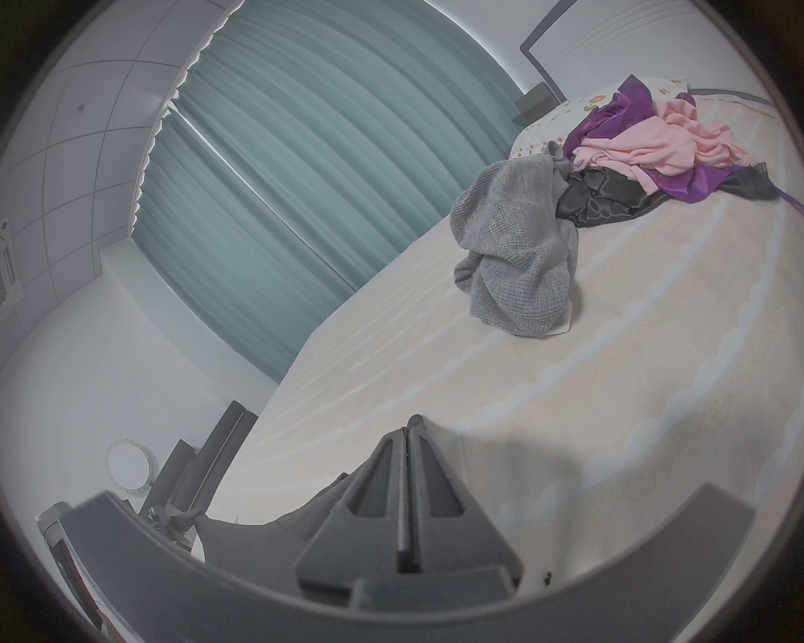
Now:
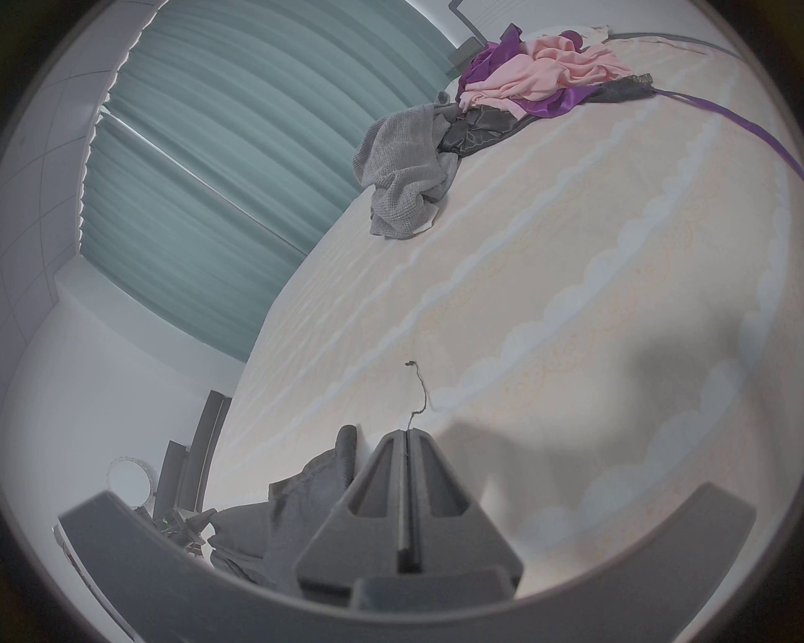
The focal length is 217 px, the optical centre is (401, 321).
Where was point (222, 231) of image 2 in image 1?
[275, 251]
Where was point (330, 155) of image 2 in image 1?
[393, 194]
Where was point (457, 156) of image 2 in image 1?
[574, 225]
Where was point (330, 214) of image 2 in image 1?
[386, 254]
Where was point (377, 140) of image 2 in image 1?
[496, 193]
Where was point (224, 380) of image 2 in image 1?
[249, 394]
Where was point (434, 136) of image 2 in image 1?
[553, 197]
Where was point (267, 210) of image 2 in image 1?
[322, 239]
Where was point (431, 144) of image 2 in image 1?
[551, 207]
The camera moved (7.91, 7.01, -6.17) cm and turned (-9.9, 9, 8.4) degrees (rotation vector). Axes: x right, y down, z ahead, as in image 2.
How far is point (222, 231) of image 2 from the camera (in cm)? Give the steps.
Same point in image 1: (275, 251)
Lens distortion: too large to triangulate
Estimated depth ≈ 123.2 cm
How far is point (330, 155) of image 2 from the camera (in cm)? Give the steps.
Same point in image 1: (393, 194)
Lens distortion: too large to triangulate
Estimated depth ≈ 109.7 cm
